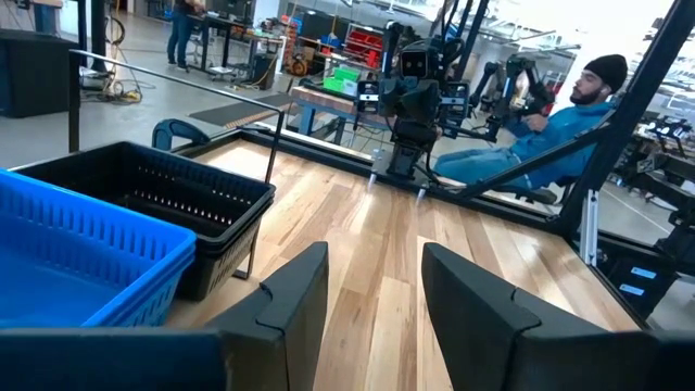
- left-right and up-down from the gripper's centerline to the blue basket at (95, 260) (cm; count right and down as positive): [-17.6, 5.9]
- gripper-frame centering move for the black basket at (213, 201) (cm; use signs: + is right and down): [-14.2, 6.2]
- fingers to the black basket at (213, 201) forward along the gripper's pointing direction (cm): 21.8
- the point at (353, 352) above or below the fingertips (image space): below
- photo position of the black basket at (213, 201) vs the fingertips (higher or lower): higher
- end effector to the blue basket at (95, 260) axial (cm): 10.2
